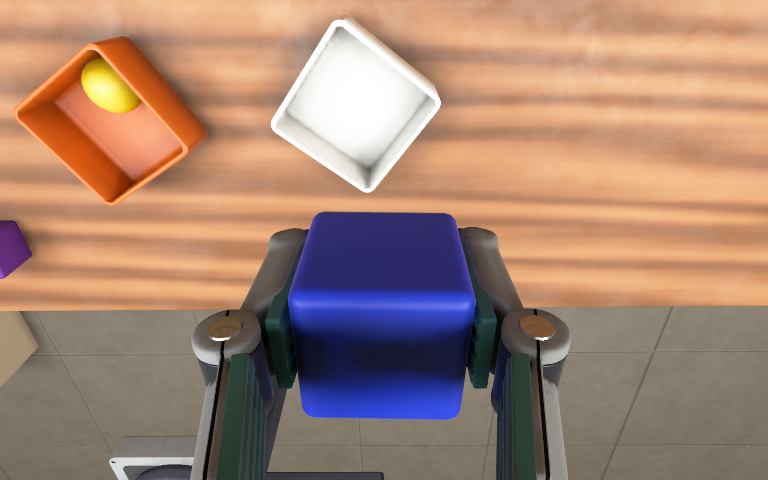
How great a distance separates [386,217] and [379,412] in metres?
0.06

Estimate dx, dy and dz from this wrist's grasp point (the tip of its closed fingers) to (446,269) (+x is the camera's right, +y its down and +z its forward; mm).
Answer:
(16, -6, -25)

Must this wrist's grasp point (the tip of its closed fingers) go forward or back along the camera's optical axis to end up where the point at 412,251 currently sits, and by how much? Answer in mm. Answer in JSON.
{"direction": "back", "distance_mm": 18}

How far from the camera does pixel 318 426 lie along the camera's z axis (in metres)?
2.03

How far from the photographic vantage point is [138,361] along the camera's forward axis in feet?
5.98

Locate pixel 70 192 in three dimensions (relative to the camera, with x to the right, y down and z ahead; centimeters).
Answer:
(-30.9, -4.7, 43.8)

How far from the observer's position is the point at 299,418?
6.566 feet

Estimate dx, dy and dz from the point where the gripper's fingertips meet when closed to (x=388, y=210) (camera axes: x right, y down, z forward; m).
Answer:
(0.005, -0.043, 0.310)

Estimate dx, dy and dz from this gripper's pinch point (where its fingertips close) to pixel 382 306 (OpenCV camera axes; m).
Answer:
(0.000, 0.002, -0.033)

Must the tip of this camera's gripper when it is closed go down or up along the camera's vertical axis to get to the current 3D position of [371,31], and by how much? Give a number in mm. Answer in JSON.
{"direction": "up", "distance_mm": 183}

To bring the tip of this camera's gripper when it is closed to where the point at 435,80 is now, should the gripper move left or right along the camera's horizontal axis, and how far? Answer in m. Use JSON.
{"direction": "right", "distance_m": 0.044}

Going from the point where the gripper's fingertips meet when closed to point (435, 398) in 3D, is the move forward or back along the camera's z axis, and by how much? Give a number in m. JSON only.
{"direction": "back", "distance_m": 0.018}

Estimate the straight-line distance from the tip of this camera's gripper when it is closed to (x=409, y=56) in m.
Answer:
0.29

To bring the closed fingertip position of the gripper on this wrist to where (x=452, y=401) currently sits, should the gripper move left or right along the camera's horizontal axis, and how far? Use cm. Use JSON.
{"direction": "right", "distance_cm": 1.9}

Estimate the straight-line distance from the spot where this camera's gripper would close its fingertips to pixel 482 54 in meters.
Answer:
0.30

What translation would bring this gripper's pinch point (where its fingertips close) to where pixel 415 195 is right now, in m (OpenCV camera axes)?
(0.031, -0.057, 0.301)

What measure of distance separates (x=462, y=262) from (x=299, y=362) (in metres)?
0.05

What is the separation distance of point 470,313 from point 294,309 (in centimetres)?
4.1

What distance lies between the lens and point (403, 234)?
125 mm

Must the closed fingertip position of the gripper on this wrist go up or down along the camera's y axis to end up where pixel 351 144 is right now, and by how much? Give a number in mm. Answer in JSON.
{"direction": "up", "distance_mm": 101}
